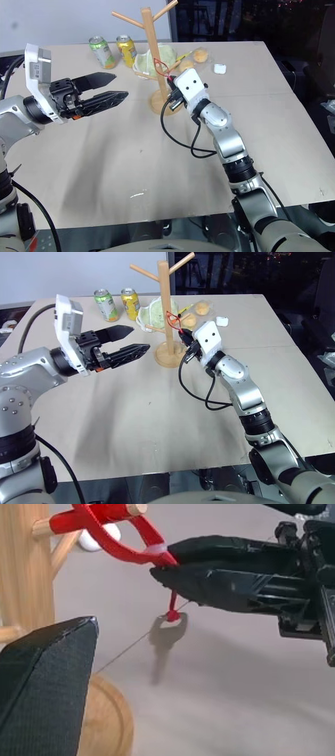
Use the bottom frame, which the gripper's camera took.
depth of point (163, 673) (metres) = 0.405
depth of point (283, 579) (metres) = 0.216
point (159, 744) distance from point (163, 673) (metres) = 0.077
